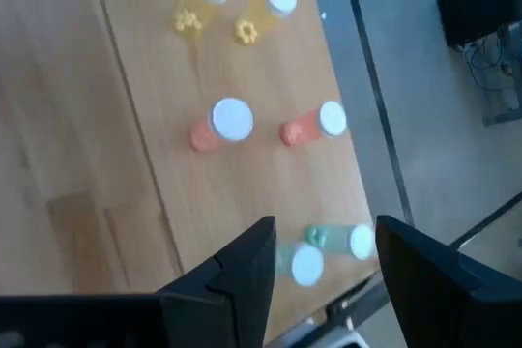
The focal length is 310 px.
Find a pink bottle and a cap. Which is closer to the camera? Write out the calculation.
Pink bottle: pixel (322, 122), depth ~ 23.4 cm
Cap: pixel (232, 115), depth ~ 19.1 cm
Depths: 19.1 < 23.4
Closer: cap
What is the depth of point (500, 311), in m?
0.050
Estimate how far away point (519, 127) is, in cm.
304.6
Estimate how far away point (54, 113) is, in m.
0.306
